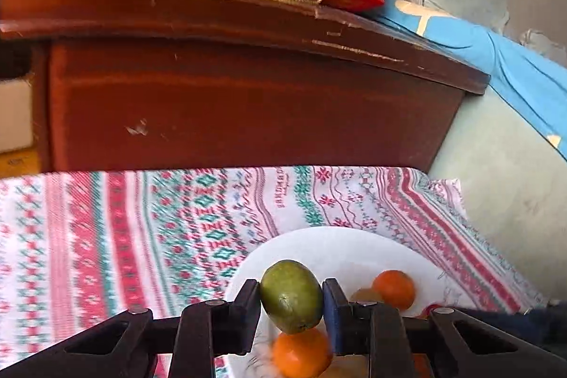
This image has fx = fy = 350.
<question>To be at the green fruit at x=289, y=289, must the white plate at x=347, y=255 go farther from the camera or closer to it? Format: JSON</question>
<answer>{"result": "closer"}</answer>
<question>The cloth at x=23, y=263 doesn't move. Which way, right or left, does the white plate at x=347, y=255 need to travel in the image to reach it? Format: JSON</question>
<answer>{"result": "left"}</answer>
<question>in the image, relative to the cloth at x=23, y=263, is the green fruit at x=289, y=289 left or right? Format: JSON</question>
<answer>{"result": "right"}</answer>
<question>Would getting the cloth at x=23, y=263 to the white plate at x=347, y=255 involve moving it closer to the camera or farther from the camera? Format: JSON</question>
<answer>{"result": "farther"}</answer>
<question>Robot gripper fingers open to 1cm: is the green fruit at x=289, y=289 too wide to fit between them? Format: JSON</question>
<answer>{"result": true}</answer>
